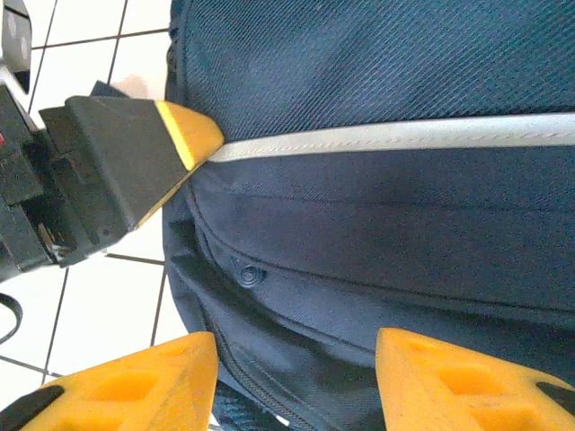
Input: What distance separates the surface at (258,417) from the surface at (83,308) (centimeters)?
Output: Somewhere around 17.3 centimeters.
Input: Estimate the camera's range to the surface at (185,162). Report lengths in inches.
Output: It's roughly 6.4 inches from the lens.
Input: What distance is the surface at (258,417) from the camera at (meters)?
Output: Its depth is about 0.207 meters.
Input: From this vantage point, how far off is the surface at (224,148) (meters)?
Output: Roughly 0.180 meters.
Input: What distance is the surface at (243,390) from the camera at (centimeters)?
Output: About 19.5 centimeters from the camera.
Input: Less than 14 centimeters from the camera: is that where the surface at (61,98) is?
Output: No
